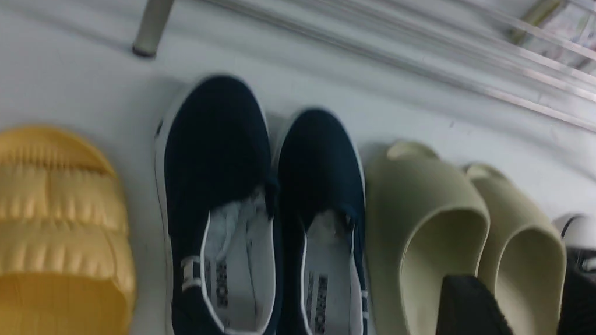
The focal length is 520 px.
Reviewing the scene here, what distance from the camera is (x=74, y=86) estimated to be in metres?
0.46

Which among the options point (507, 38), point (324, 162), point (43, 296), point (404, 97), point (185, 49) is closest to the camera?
point (43, 296)

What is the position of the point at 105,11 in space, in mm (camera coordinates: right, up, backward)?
(-182, 148, -515)

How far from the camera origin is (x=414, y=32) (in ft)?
2.23

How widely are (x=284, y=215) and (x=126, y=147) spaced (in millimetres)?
146

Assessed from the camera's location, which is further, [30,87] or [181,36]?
[181,36]

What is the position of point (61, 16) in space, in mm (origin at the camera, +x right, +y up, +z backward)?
(-213, 136, -491)

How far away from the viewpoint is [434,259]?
1.609 feet

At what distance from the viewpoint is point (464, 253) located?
0.48 metres

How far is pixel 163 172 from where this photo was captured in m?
0.43

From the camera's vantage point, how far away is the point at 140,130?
0.46 meters

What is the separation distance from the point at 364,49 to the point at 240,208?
31.0 centimetres

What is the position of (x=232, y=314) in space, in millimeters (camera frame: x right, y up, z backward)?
(-43, -97, -347)

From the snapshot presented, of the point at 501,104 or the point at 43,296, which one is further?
the point at 501,104

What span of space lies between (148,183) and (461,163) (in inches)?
14.22

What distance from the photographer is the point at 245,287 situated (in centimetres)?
37.1

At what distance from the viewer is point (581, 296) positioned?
0.342 feet

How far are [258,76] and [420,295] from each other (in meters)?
0.27

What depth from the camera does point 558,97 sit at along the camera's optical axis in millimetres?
777

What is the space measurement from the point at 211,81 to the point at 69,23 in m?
0.15

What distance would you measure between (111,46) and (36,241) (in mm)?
237

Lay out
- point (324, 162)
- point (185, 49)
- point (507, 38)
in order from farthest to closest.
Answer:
point (507, 38) > point (185, 49) > point (324, 162)

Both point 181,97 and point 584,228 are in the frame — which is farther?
point 584,228
